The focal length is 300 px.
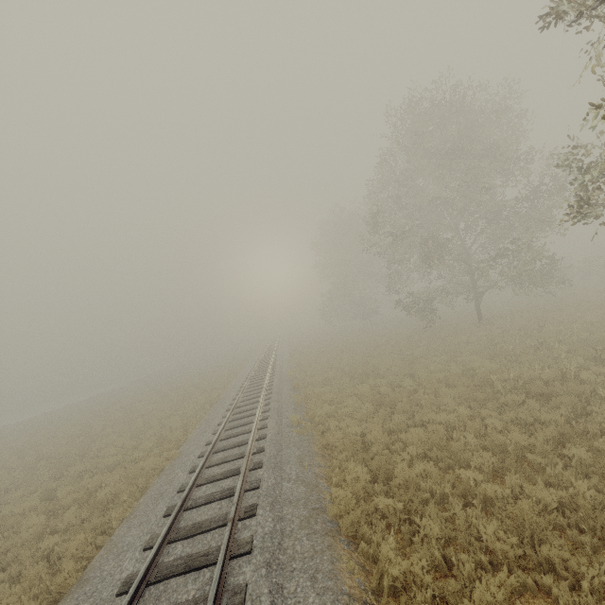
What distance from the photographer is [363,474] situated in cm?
755

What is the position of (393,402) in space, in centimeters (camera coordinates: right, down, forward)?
(372, 406, 1233)

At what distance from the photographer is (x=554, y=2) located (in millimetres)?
5941

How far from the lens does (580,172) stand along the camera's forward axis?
7.65 metres

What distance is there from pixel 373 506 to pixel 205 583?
12.0ft

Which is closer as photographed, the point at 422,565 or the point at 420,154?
the point at 422,565

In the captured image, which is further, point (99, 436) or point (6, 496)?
point (99, 436)

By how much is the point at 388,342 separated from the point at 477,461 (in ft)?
62.9

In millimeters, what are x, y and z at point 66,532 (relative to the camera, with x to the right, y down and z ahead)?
(-7352, 7175, 9430)

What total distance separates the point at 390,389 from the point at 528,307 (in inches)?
714

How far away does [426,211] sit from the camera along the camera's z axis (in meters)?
26.5

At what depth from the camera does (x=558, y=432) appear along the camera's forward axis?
7.32 meters

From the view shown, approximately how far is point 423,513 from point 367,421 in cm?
503

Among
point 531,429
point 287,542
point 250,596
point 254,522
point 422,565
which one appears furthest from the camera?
point 531,429

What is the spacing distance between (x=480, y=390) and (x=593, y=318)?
11809 mm

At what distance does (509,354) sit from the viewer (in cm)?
1431

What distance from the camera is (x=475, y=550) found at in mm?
4949

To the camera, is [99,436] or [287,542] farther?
[99,436]

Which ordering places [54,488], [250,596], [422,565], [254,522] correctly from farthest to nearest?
[54,488], [254,522], [422,565], [250,596]

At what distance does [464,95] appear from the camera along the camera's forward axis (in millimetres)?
19125
